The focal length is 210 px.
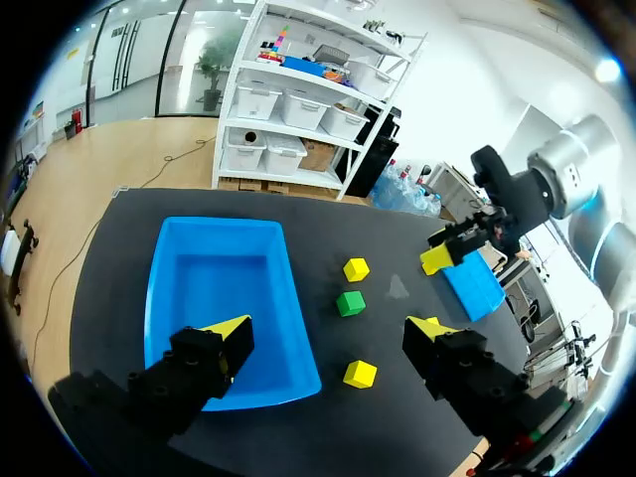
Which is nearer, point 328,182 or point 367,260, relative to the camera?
point 367,260

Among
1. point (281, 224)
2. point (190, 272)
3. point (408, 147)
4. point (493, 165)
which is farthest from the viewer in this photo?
point (408, 147)

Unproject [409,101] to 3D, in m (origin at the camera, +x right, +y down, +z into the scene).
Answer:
(0.874, -1.504, 1.731)

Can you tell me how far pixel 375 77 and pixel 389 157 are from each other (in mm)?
827

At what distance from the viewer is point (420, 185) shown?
199.9 cm

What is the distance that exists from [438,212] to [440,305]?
1.752 meters

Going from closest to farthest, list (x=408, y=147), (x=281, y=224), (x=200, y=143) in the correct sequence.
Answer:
(x=281, y=224), (x=200, y=143), (x=408, y=147)

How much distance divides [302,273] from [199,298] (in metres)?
0.170

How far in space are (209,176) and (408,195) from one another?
1739 mm

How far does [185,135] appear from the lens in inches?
66.70

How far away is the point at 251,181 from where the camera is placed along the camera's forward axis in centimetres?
156.9

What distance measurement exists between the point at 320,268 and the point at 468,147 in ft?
10.373

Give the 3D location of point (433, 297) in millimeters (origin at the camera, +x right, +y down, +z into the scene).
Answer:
(247, 127, 432)

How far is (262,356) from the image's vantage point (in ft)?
0.745

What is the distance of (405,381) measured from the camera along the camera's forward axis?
0.887ft

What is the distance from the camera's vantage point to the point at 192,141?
1.664 metres

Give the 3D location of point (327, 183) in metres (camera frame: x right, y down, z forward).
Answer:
(-0.003, -0.520, 1.773)

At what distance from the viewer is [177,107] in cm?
178.7

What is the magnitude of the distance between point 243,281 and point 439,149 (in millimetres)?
2830

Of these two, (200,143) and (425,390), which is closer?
(425,390)

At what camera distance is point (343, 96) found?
1581 millimetres

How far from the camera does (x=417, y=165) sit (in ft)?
7.677

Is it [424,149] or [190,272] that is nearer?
[190,272]
